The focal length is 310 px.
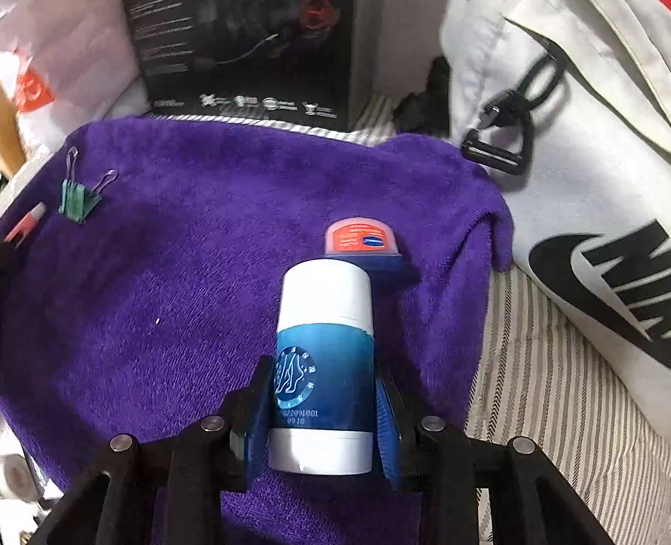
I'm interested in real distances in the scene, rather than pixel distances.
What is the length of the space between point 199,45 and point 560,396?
34.4 centimetres

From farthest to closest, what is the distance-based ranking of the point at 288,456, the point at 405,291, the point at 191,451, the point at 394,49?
the point at 394,49
the point at 405,291
the point at 288,456
the point at 191,451

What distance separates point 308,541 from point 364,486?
3.3 cm

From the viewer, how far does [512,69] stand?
0.307 ft

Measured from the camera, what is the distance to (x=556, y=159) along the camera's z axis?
3.89 inches

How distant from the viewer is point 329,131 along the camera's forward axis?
0.23 metres

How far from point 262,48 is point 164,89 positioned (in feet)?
0.39

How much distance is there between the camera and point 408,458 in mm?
64

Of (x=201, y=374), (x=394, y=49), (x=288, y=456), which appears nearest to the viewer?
(x=288, y=456)

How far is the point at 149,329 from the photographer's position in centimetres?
13.1

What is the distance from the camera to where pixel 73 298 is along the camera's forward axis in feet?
0.45

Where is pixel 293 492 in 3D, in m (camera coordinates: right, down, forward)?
(-0.016, 0.085, 0.097)

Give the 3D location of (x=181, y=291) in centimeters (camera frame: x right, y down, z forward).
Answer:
(-7.8, 0.9, 14.3)

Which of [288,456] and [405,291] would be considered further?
[405,291]

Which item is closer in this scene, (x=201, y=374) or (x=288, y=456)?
(x=288, y=456)

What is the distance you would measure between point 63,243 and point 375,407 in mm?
229

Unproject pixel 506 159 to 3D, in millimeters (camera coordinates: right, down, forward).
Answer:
(75, -50, 114)

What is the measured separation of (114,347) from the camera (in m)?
0.12

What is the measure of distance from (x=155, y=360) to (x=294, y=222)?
0.10 m

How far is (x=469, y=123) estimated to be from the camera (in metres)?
0.13

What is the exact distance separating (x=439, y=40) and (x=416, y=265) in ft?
0.73

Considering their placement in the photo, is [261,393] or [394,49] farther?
[394,49]

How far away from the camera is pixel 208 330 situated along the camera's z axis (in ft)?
0.43
